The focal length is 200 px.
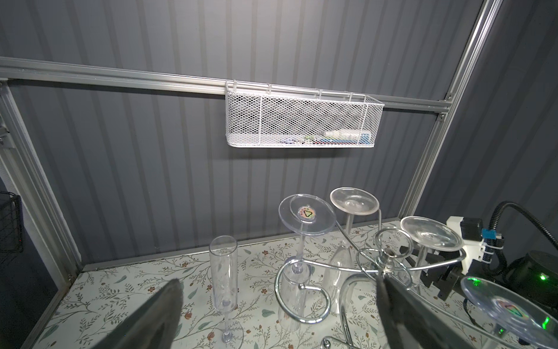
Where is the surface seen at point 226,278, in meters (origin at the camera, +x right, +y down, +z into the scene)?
(-0.091, 0.170, 0.349)

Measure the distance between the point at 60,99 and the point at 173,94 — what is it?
21.5 centimetres

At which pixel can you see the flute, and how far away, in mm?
(223, 274), 343 mm

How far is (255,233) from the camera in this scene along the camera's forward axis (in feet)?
2.36

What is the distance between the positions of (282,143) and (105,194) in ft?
1.56

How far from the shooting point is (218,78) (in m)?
0.48

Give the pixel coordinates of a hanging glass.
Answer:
(306,216)

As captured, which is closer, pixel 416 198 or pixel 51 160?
pixel 51 160

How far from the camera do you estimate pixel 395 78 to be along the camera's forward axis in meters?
0.62

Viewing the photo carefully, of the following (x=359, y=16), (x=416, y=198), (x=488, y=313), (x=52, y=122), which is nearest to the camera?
(x=488, y=313)

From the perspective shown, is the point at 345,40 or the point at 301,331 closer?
the point at 301,331

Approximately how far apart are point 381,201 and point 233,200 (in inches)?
24.24

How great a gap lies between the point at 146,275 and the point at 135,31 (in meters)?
0.55

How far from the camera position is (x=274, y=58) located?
501 millimetres

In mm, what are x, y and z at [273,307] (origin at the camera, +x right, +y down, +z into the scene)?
(-13, 311, 495)

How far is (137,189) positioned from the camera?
537 millimetres

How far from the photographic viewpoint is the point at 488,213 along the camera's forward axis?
0.63 m

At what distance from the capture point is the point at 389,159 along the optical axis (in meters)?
0.76

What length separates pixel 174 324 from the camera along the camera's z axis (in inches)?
3.44
